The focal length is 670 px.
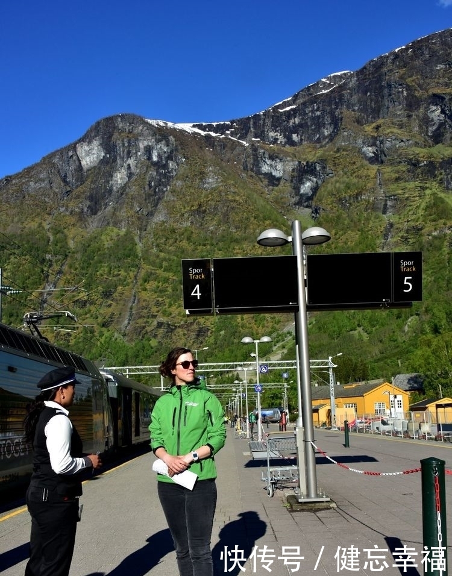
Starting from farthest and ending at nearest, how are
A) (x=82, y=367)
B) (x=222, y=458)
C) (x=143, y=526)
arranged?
(x=222, y=458), (x=82, y=367), (x=143, y=526)

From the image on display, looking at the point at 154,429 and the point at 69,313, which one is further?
the point at 69,313

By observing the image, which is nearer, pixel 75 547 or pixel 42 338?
pixel 75 547

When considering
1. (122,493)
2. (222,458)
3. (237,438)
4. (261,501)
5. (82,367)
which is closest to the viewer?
(261,501)

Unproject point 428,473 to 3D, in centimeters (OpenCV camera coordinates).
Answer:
(162, 149, 534)

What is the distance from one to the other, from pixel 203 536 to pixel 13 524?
21.3ft

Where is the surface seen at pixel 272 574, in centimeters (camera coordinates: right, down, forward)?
(43, 270, 627)

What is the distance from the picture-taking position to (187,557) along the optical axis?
4777 mm

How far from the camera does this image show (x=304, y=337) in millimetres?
11305

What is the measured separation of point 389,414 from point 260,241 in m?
41.8

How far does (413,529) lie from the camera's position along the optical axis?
820 cm

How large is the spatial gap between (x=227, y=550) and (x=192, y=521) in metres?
2.98

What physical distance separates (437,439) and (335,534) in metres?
24.0

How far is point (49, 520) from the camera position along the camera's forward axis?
4379 millimetres

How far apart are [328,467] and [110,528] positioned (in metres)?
9.79

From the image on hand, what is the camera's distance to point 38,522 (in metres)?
4.41

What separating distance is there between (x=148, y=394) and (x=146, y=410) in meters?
1.75

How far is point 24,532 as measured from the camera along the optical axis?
9297 millimetres

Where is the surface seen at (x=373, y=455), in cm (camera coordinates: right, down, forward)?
(472, 538, 2133)

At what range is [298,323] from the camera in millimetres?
11602

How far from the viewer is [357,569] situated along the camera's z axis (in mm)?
6258

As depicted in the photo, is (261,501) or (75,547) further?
(261,501)

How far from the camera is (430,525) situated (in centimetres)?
530
